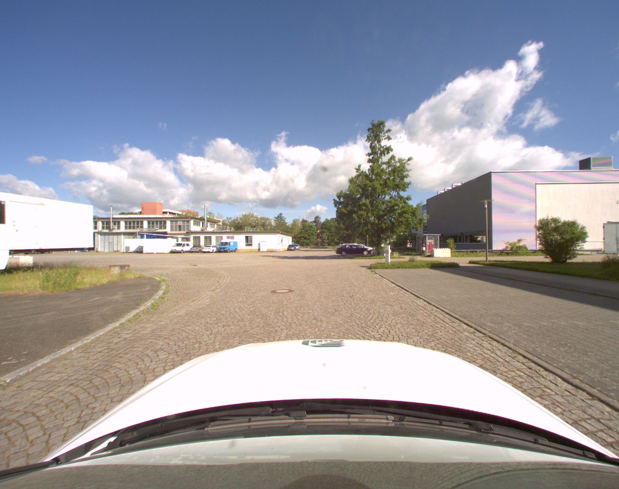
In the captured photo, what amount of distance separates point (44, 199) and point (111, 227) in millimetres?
51831

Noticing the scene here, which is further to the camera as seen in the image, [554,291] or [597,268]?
[597,268]

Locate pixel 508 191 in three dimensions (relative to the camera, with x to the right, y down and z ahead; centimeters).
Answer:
(2065, -538, 2585)

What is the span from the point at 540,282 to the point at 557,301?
3083mm

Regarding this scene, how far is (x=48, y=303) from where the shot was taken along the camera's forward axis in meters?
7.05

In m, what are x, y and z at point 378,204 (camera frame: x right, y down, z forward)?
(6.36, -3.60, 23.32)

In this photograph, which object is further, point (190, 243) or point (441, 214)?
point (190, 243)

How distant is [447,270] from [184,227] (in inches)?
2156

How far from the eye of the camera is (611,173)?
25224 mm

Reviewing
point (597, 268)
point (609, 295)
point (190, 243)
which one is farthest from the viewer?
point (190, 243)

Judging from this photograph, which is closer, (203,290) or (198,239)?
(203,290)

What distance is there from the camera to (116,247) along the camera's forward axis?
57.0m

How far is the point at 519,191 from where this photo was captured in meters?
25.8

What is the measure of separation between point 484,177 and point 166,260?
35.3 m

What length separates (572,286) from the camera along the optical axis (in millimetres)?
7775

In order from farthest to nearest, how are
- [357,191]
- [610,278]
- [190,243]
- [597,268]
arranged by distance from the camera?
[190,243] > [357,191] > [597,268] > [610,278]

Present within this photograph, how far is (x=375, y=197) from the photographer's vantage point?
79.5 ft

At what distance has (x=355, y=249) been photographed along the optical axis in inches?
1313

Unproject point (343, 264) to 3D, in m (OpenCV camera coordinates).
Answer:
(2.66, 1.49, 20.04)

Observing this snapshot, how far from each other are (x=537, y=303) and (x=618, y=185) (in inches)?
1318

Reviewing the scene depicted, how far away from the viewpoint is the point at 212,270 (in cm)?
1700

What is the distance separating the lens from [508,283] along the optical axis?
895cm

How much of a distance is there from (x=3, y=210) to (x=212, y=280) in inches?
404
